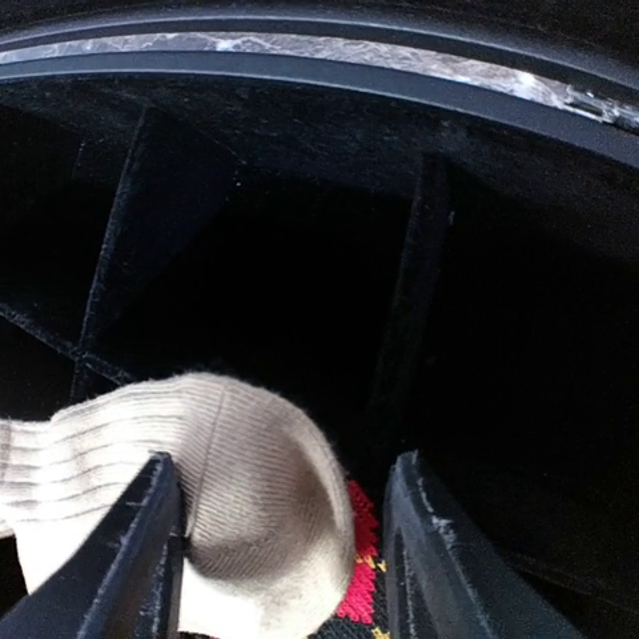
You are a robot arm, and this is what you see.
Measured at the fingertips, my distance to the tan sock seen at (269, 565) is 21 millimeters.
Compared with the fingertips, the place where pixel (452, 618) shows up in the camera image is lower.
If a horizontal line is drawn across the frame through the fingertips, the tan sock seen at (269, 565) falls below it.
